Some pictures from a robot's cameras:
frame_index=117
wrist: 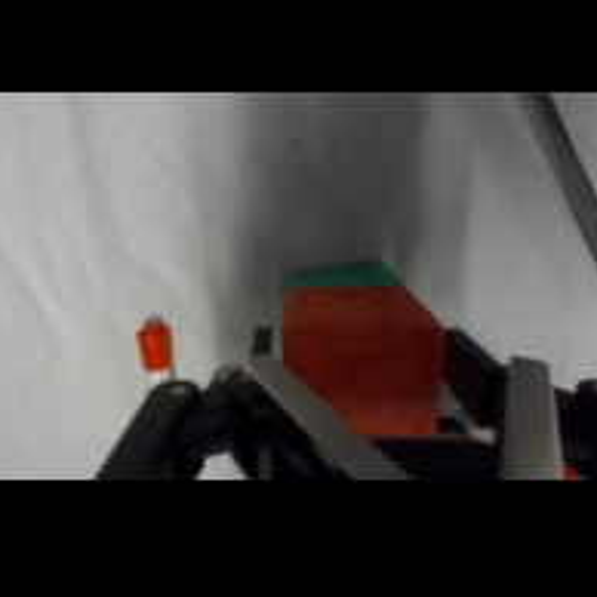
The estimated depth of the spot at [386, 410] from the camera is 14 cm.
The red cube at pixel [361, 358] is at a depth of 13 cm.
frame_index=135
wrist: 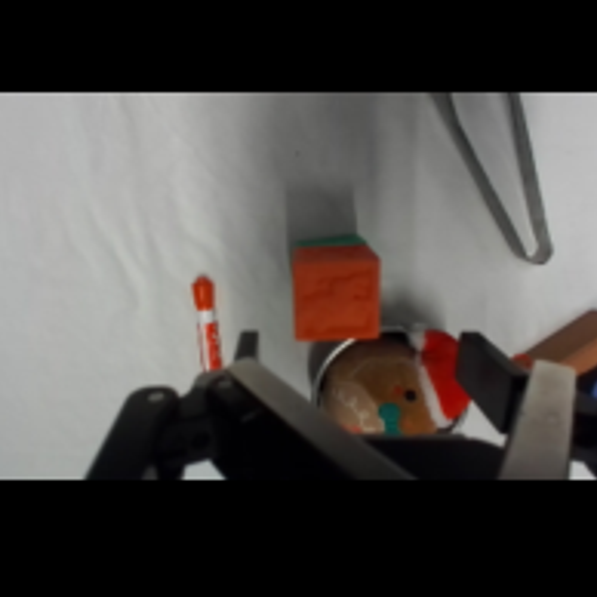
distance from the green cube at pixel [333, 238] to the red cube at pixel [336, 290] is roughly 9 cm
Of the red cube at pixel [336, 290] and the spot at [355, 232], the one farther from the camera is the spot at [355, 232].
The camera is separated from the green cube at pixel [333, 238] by 33 cm.
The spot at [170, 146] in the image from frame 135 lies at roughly 31 cm from the camera.
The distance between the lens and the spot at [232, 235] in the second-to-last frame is 22 cm.
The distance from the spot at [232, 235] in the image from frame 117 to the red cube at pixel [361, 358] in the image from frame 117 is 12 cm.
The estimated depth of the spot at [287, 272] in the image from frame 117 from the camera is 23 cm.
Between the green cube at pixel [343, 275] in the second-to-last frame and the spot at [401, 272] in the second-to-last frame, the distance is 5 cm.
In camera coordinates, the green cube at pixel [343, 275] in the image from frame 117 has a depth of 20 cm.
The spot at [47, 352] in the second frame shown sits 36 cm from the camera.
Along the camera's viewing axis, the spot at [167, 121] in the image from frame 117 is 20 cm out.
